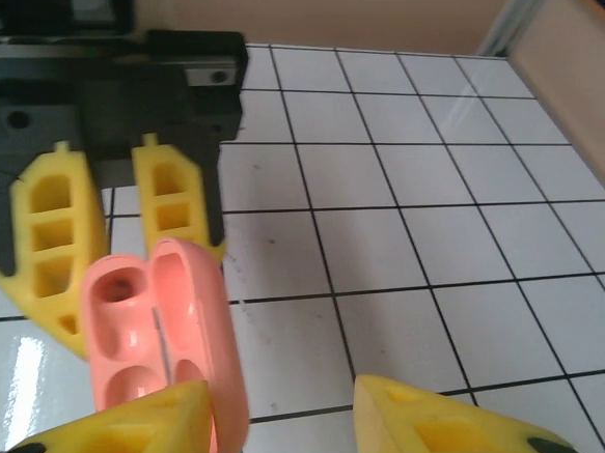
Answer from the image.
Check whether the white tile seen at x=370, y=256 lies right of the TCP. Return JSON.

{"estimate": true}

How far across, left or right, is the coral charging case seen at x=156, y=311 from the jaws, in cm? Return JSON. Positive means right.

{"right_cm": -3}

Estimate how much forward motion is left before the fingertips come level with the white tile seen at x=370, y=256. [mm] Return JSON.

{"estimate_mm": 296}

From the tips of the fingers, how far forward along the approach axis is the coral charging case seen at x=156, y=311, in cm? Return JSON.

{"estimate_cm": 2}

